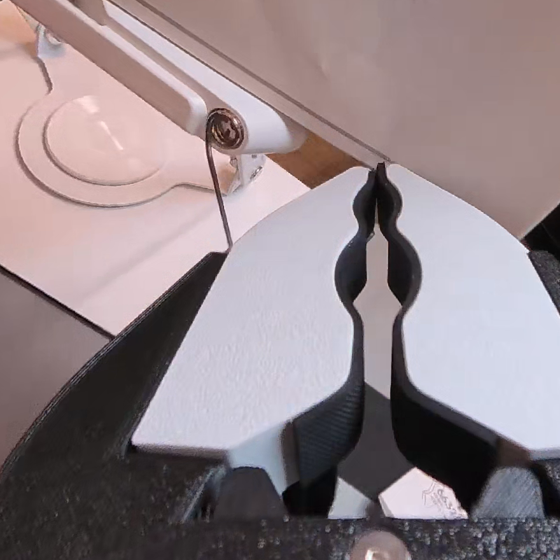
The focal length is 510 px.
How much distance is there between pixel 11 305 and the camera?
0.872 ft

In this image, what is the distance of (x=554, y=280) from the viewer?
82 mm

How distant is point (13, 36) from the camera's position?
32.0cm

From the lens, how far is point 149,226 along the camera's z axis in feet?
0.959

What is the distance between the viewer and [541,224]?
4.261 ft

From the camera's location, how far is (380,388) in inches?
11.39
